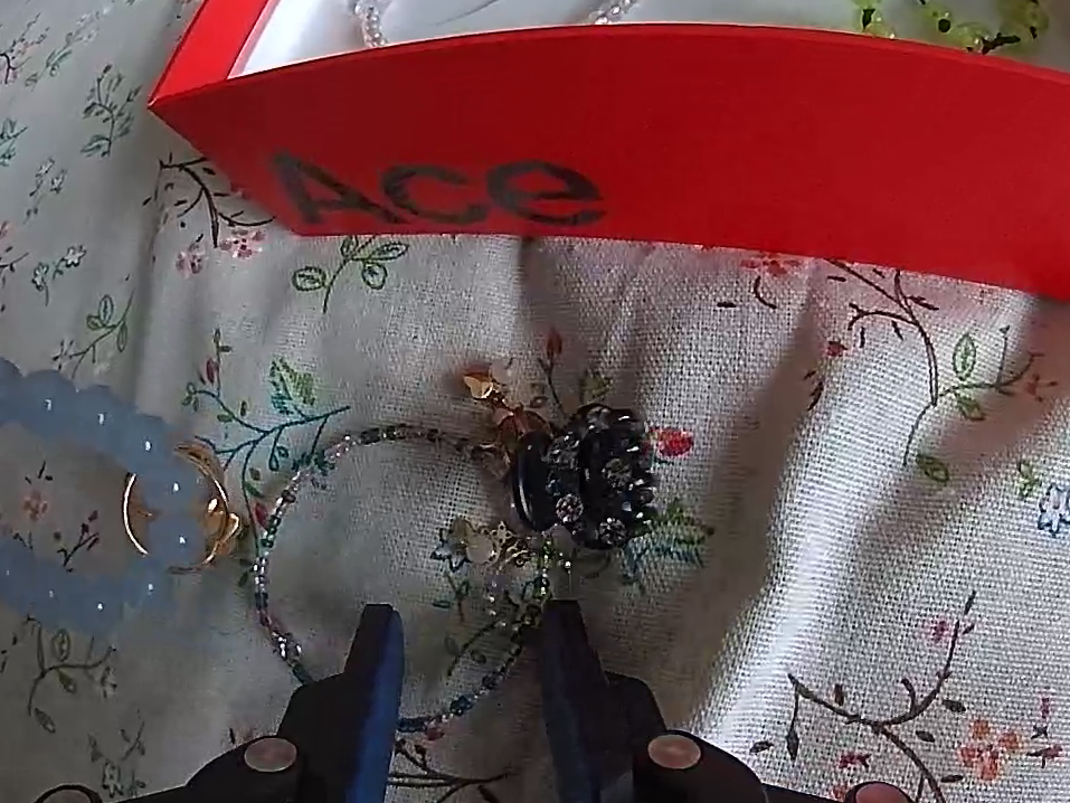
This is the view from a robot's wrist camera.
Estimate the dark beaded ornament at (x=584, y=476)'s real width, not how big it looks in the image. 2.6cm
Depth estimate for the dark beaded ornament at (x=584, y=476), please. 11.5cm
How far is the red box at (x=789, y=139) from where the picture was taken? 8.5cm
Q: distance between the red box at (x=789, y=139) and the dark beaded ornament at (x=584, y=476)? 6.4cm
